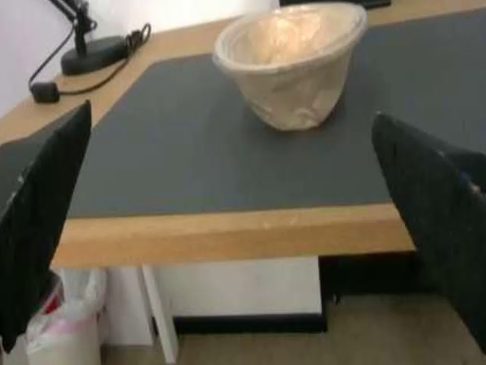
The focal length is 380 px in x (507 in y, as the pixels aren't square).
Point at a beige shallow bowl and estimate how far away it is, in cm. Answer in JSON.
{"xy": [295, 42], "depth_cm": 45.3}
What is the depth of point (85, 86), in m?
0.668
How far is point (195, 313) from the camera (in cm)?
122.2
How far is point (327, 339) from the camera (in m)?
1.137
